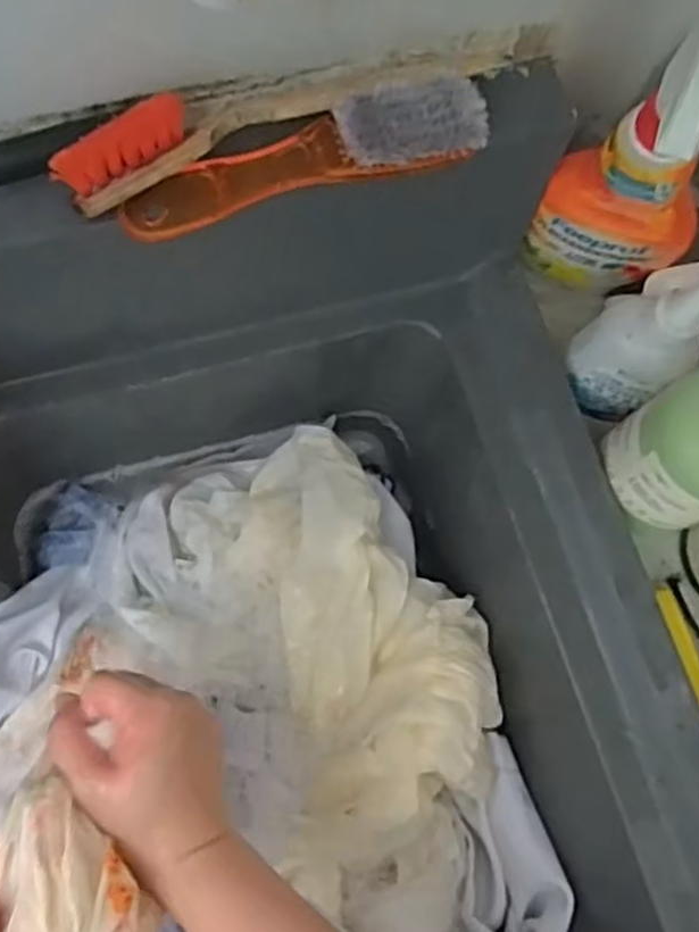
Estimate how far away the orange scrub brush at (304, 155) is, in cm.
41.1
